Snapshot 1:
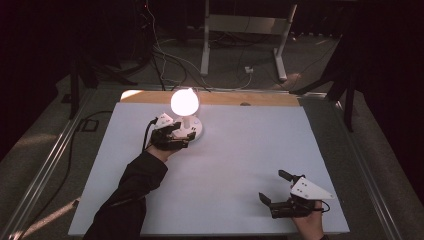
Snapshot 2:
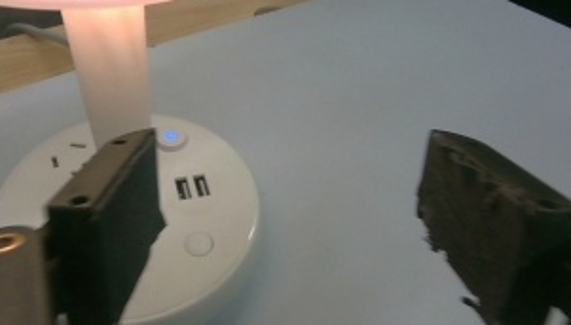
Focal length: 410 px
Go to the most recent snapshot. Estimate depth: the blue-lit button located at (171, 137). 20.6 centimetres.
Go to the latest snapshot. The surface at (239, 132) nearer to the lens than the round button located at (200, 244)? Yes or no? No.
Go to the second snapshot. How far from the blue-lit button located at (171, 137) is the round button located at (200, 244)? 6.2 centimetres.
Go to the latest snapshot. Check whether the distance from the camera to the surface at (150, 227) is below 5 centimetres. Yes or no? No.
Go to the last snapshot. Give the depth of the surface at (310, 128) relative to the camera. 27.7 centimetres.
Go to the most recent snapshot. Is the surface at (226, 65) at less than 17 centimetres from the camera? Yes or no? No.
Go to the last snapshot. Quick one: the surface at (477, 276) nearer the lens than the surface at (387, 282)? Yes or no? Yes.
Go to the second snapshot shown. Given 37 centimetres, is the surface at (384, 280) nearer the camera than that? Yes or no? Yes.
